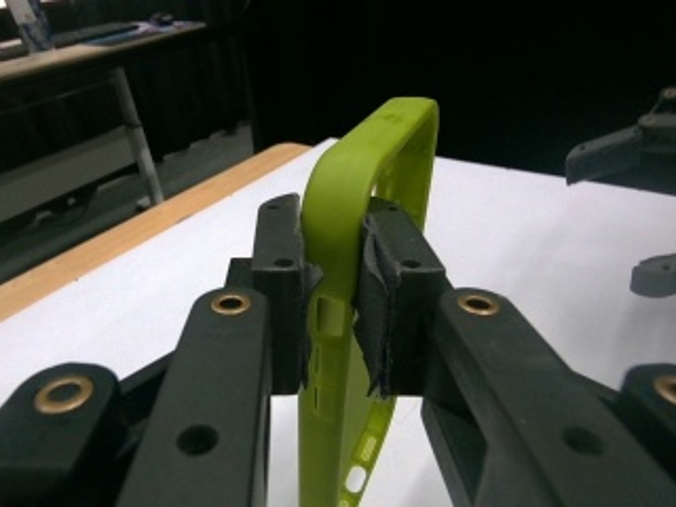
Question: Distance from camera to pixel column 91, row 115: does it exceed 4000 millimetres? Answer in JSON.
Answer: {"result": false}

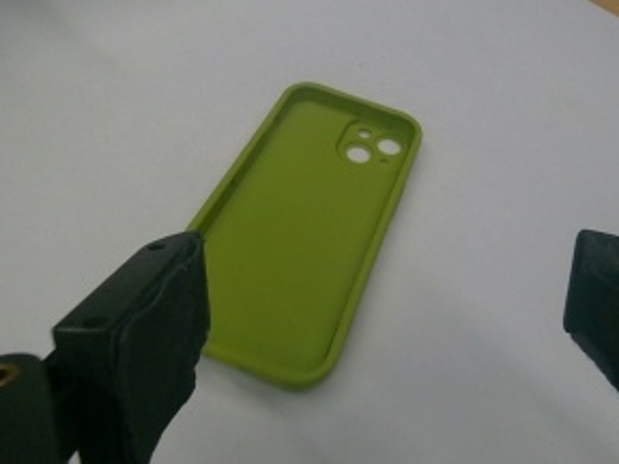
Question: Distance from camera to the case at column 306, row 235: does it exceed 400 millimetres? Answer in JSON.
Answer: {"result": false}

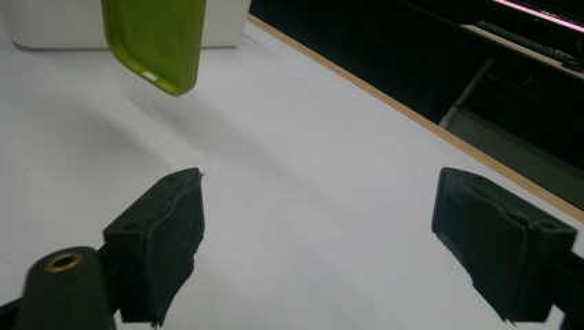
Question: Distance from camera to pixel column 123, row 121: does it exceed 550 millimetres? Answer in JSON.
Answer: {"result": false}

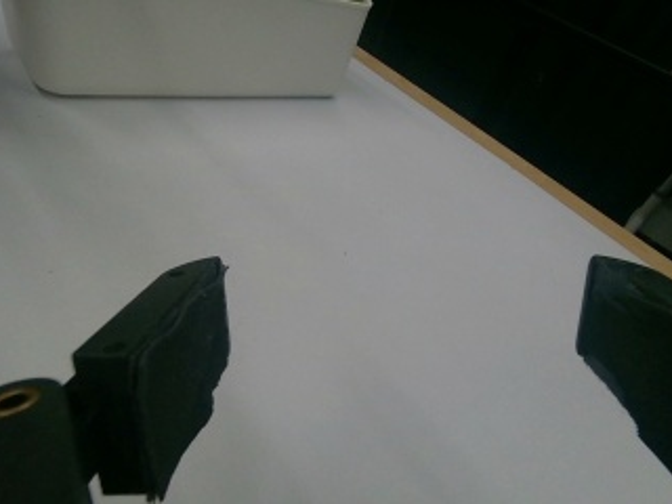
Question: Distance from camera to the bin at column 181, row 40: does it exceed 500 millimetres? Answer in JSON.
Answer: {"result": false}

